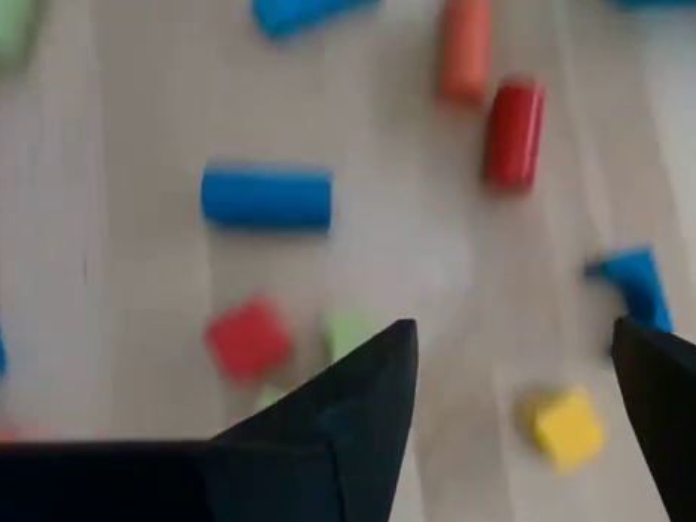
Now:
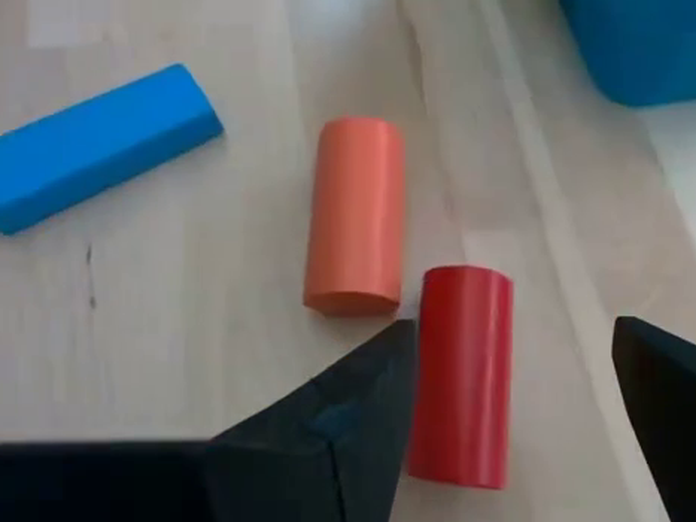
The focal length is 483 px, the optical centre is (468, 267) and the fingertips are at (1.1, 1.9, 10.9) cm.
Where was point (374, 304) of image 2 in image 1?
[471, 95]
